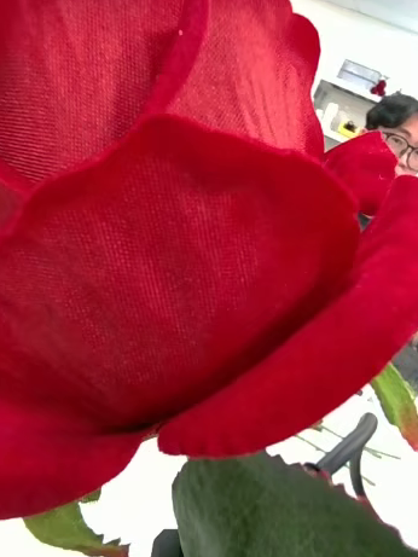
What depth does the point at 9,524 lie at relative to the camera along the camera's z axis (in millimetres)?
413

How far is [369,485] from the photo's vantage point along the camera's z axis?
68.2 cm

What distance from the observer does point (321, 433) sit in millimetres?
743

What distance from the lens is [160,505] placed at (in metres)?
0.50

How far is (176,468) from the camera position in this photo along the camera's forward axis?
1.854 ft

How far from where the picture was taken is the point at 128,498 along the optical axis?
495 mm

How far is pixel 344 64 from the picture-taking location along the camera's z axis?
5.21m

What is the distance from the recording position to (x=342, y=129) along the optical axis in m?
5.23
